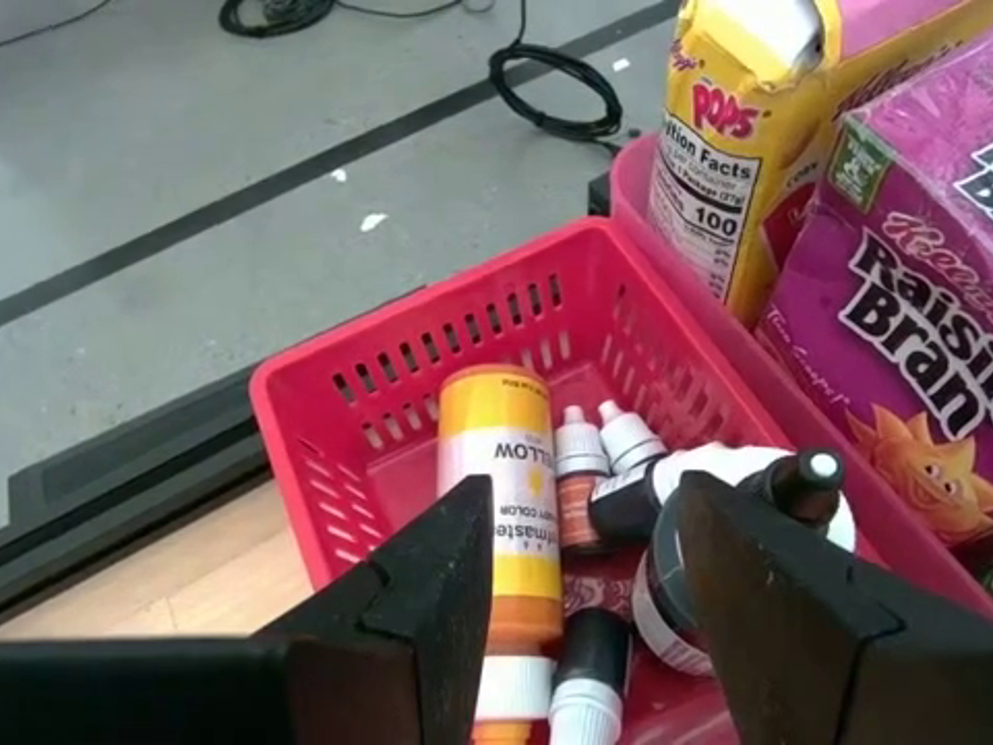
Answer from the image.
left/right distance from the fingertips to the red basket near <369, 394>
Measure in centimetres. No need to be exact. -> left 6 centimetres
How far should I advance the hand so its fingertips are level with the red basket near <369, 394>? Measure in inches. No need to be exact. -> about 3 inches
